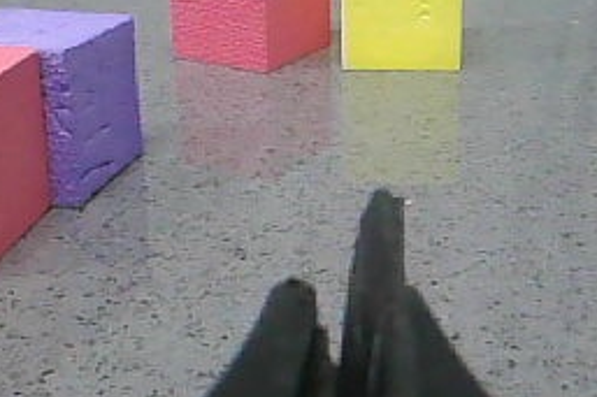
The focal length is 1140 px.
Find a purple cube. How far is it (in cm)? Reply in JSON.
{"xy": [94, 135], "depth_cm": 42.4}
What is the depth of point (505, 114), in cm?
50.7
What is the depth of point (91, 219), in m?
0.408
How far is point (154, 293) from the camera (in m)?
0.355
